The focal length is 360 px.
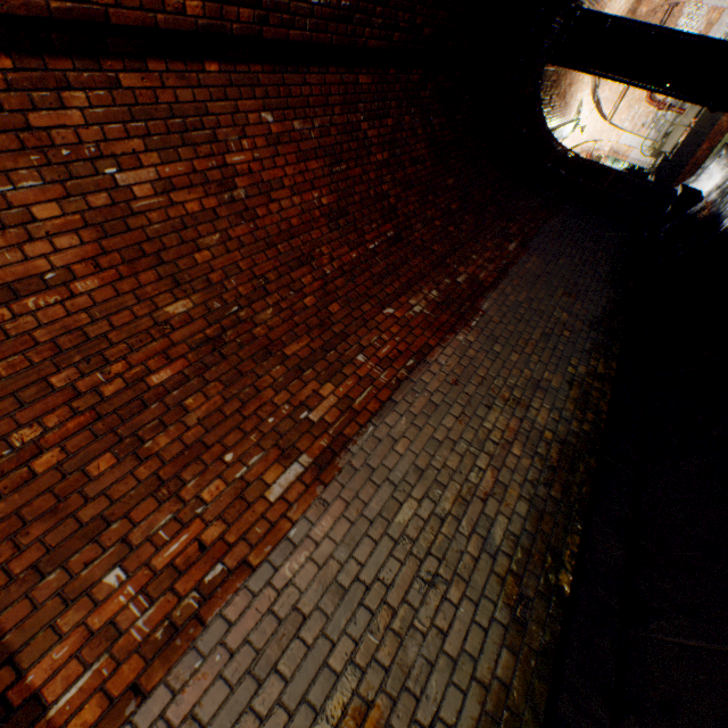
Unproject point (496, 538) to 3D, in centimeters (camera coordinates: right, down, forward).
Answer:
(87, 114, 238)

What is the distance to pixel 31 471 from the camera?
195 cm

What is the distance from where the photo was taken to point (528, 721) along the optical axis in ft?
5.83

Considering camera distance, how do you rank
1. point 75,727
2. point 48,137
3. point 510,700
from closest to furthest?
point 75,727 → point 510,700 → point 48,137

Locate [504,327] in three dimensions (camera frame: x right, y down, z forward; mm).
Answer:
(1581, -416, 4098)

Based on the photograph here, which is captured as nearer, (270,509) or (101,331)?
(270,509)

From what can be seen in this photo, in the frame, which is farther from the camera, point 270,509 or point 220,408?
point 220,408

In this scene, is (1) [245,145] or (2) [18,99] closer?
(2) [18,99]

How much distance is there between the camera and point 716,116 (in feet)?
47.7

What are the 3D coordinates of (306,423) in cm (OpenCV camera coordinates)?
(-42, 44, 268)

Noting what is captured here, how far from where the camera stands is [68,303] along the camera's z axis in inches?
90.0

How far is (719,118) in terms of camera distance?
14531mm

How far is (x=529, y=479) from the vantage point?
275 centimetres

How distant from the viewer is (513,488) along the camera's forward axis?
105 inches

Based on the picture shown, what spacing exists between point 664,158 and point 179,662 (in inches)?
888

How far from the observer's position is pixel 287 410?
2.71 meters

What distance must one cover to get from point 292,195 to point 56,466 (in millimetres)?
2977

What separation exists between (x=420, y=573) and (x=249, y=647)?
975 millimetres

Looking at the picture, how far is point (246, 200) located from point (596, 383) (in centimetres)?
384

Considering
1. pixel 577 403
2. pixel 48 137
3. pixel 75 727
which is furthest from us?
pixel 577 403

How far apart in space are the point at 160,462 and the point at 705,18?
80.9 ft

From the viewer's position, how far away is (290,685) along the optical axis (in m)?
1.70

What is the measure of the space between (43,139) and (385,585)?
3323 mm
